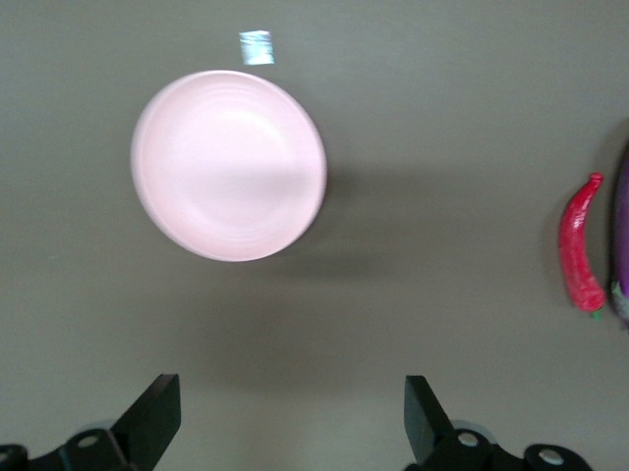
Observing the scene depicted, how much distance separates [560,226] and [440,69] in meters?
0.225

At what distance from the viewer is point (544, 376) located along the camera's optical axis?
49.8 centimetres

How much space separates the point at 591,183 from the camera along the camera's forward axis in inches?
16.05

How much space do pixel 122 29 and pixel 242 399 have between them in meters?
0.472

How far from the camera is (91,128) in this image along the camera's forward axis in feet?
1.371

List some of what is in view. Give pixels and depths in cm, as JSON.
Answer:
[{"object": "chili", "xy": [580, 258], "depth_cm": 42.7}, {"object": "pink plate", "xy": [228, 165], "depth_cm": 42.0}]

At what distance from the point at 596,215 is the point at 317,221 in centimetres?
31.6

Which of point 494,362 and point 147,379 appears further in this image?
point 147,379

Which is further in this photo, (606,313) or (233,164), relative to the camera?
(606,313)

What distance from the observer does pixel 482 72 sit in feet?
1.250

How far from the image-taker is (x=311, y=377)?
51.4 cm

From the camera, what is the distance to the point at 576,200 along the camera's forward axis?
0.416 metres

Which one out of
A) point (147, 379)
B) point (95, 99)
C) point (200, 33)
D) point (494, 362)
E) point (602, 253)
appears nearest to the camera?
point (200, 33)

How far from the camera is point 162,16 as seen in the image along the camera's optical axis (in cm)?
37.6

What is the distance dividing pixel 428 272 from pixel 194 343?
31.8cm

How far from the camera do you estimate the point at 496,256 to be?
17.73 inches

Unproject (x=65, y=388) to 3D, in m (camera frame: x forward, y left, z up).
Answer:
(0.544, 0.364, -0.214)

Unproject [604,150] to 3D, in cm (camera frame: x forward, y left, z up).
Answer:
(40.3, -30.7, 9.5)
